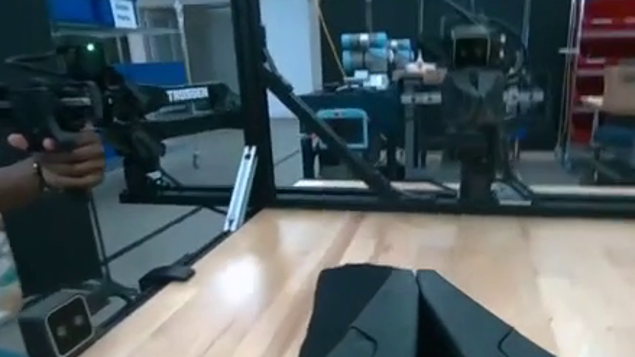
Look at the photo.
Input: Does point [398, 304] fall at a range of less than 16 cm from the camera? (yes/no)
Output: Yes
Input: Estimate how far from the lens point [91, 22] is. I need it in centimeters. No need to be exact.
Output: I'd say 370 cm.
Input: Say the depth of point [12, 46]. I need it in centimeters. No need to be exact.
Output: Approximately 216 cm.
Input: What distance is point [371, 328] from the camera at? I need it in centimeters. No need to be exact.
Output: 7 cm.
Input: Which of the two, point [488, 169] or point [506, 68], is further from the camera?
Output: Point [488, 169], I'd say.
